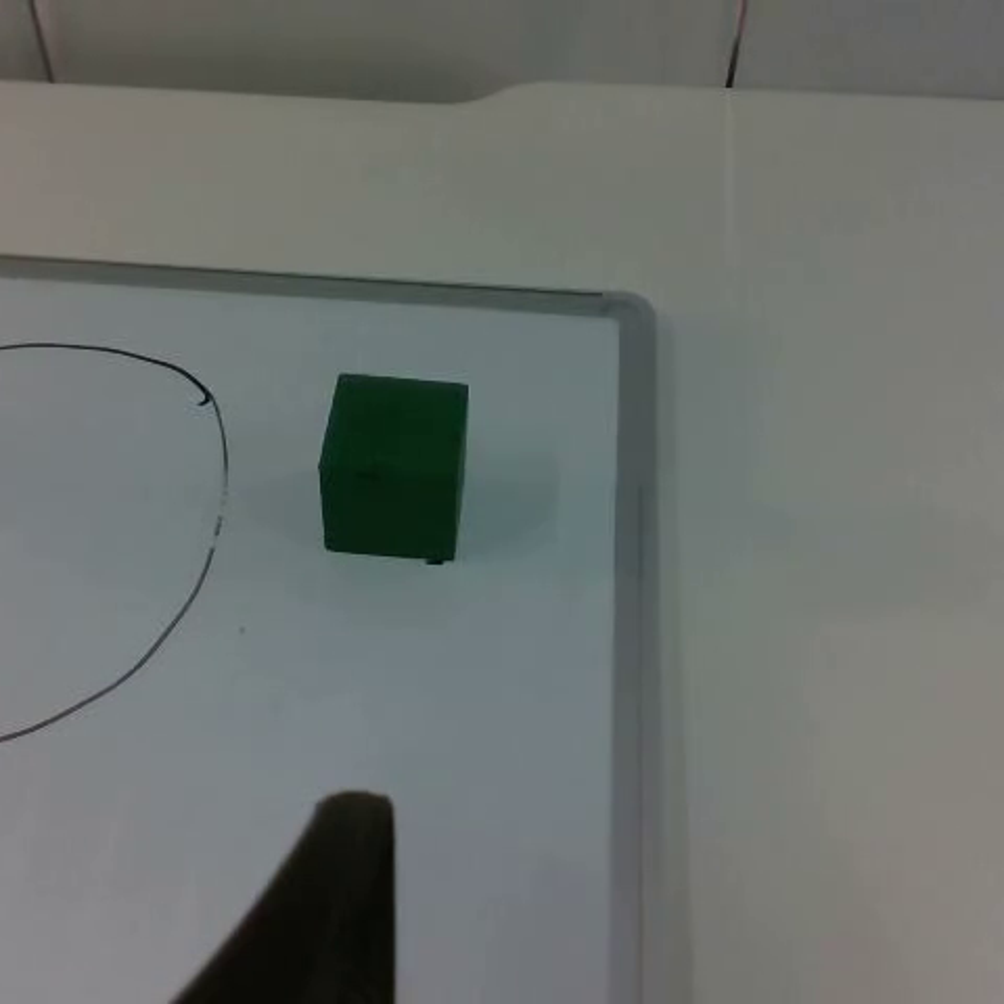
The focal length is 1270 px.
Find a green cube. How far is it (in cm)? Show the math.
Pixel: (392, 467)
Edge pixels: (383, 555), (399, 380)
Size in pixels = √((399 - 383)² + (555 - 380)²) = 176 px
True size ≈ 6.6 cm
Distance from the camera = focal length · true size / size in pixels = 1270 · 6.6 / 176 = 47.6 cm
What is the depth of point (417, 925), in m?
0.389
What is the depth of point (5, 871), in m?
0.401
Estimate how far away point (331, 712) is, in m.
0.440
